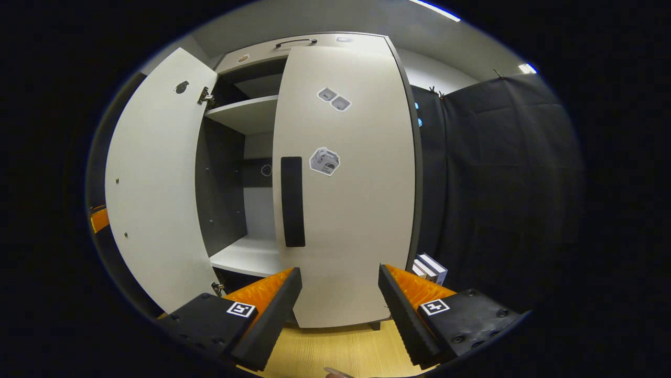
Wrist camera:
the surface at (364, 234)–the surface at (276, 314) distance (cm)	23.4
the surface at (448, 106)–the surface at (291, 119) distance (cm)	118.3
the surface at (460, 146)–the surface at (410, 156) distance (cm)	86.9
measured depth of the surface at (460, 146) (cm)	80.8
